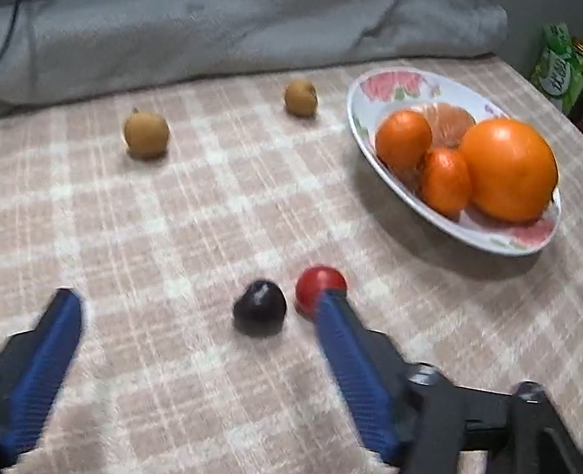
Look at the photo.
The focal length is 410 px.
Depth to point column 161, row 186, please. Reply in plain English. -> Approximately 22.2 centimeters.
Depth to point column 89, row 66, please. Reply in plain English. -> Approximately 23.3 centimeters.
Depth to point column 217, row 96, please. Reply in plain English. -> Approximately 28.5 centimeters.
Depth to point column 294, row 219, please. Reply in plain English. -> Approximately 23.1 centimeters.
